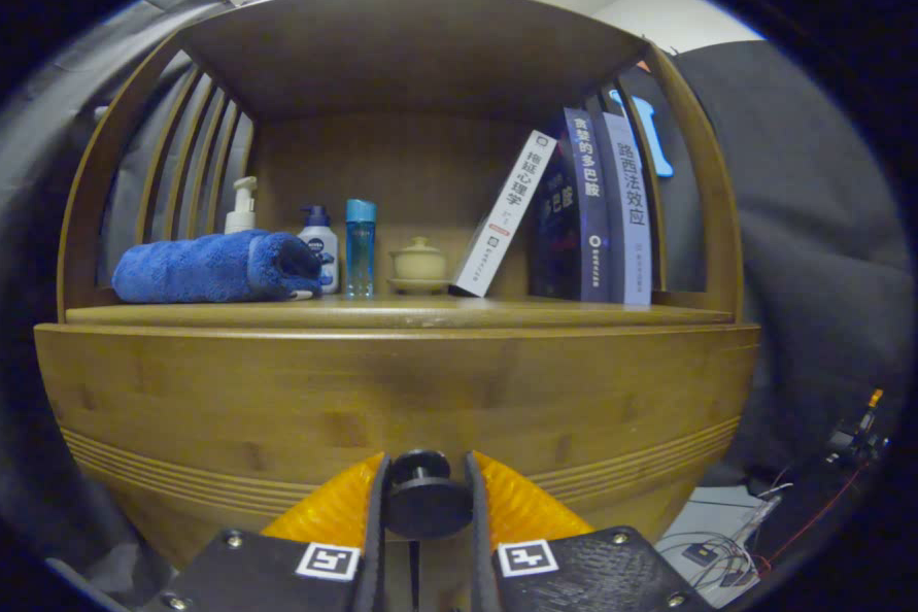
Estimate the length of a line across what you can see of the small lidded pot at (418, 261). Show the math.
Physical size ≈ 6.7 cm
Edges: (393, 265), (446, 265)
Apparent size = 446 − 393 = 53 px
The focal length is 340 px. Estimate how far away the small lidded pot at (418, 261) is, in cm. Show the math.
Distance from the camera = focal length × physical size / apparent size = 340 × 6.7 / 53 = 43.0 cm
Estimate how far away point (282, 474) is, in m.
0.157
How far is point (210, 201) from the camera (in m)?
0.349
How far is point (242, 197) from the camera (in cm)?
37.0
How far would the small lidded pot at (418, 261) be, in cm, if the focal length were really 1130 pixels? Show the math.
Distance from the camera = focal length × physical size / apparent size = 1130 × 6.7 / 53 = 142.8 cm
